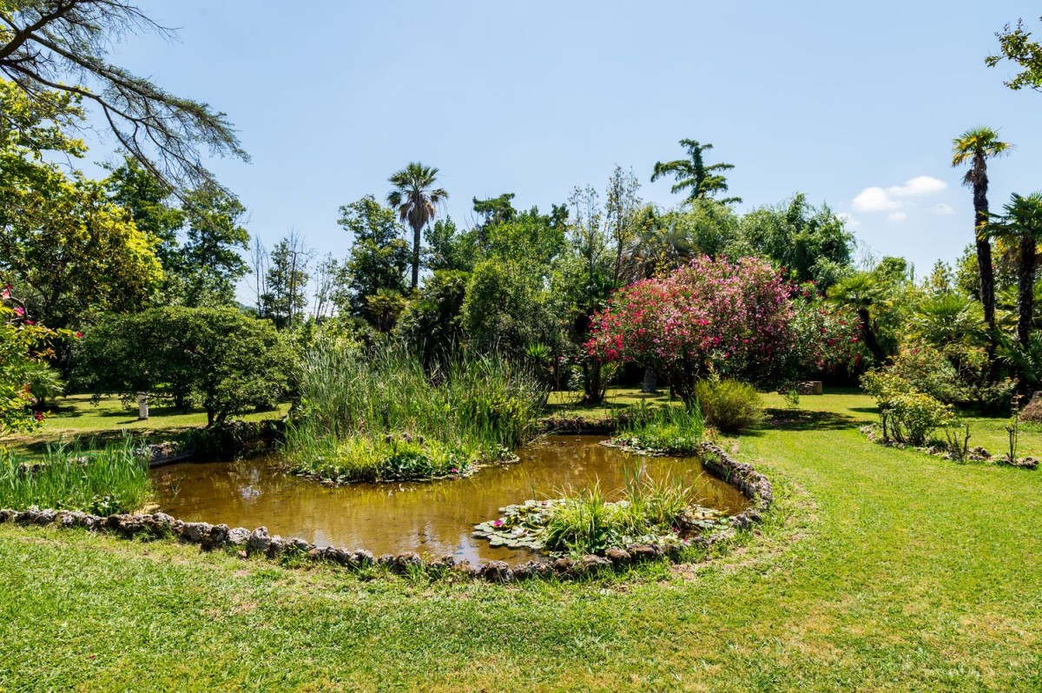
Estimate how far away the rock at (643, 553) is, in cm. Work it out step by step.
Edges: (627, 551), (658, 551)
Real size: about 24.6 cm
Size in pixels = 658 - 627 = 31 px
Focal length: about 580 px
Depth = focal length * real size / size in pixels = 580 * 24.6 / 31 = 460.3 cm
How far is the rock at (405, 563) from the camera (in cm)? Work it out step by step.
Edges: (391, 568), (422, 558)
Real size: about 25.2 cm
Size in pixels = sqrt((422 - 391)^2 + (568 - 558)^2) = 33 px
Depth = focal length * real size / size in pixels = 580 * 25.2 / 33 = 442.9 cm
